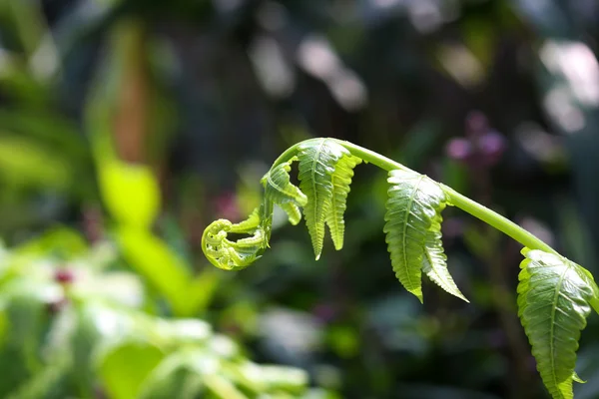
How wide does the green leaflet seen at (412, 225) measure (meters)?
0.017 metres.
In the real world, how long is the green leaflet seen at (412, 225) (meters)?
0.040 metres.
Tell me how far into the scene the green leaflet seen at (412, 225) sits, measured from the camera. Answer in meters.
0.325 metres.
Estimate how far from the lens the green stalk seen at (448, 193) is. Answer in meters.
0.332 metres.
